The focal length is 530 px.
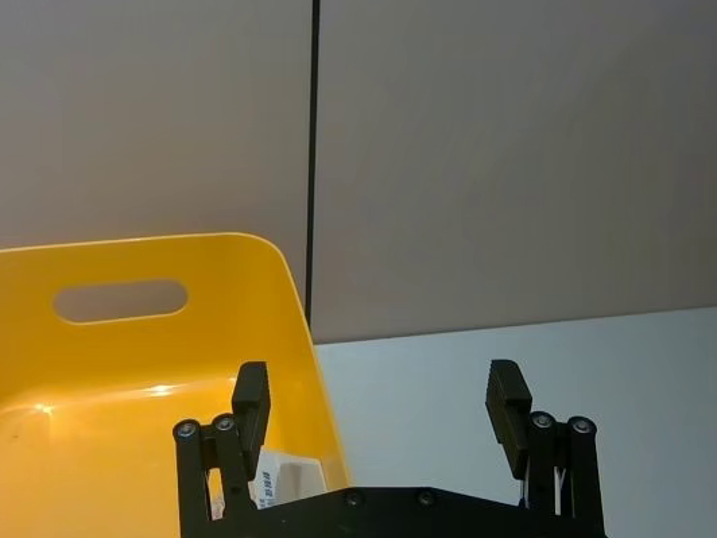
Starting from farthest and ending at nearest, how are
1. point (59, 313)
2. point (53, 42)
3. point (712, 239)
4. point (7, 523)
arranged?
point (712, 239) > point (59, 313) > point (7, 523) > point (53, 42)

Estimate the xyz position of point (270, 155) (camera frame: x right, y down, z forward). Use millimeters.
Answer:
(-53, -68, 317)

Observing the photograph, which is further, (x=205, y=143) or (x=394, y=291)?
(x=394, y=291)

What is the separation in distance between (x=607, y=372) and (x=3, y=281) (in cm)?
43.1

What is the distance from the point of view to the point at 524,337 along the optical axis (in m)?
0.448

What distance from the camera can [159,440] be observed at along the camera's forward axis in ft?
1.122

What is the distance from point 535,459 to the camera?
13.9 cm

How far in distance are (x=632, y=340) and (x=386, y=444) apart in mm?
245

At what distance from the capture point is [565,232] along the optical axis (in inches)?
15.91

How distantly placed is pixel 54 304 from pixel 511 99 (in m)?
0.310

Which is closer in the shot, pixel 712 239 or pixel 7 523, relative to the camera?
pixel 7 523

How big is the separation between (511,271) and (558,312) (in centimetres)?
7.7

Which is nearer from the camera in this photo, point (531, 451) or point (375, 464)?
point (531, 451)

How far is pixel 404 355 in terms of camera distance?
1.383 ft

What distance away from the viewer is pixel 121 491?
0.313 metres

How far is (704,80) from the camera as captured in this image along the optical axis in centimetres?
34.4

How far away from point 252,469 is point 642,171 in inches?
14.02

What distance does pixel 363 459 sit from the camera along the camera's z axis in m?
0.348

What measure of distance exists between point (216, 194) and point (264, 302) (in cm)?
7.4

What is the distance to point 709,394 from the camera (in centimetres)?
41.9

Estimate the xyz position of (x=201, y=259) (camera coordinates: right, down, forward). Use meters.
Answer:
(-0.099, -0.006, 0.331)

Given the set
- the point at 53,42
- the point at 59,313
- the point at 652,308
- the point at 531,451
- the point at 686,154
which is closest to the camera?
the point at 531,451

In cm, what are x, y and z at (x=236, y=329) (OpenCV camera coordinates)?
(-8.4, 4.2, 36.5)
